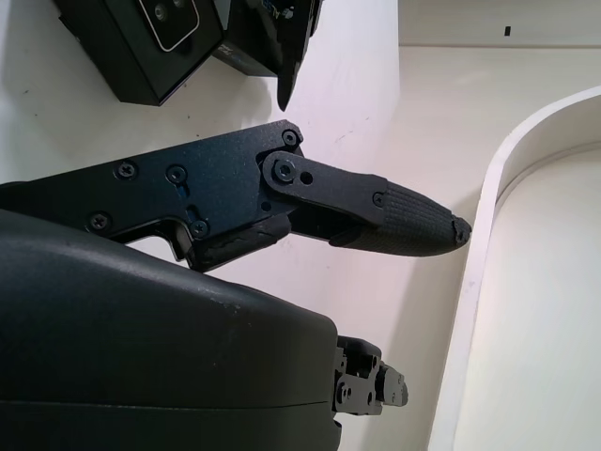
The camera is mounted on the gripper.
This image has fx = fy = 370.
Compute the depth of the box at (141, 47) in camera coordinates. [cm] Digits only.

21.5

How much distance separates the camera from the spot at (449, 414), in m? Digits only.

0.377

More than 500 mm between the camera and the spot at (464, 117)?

yes

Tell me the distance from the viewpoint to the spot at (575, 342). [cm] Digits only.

51.0

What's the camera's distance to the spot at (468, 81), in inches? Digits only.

37.6

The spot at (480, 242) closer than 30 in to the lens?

yes

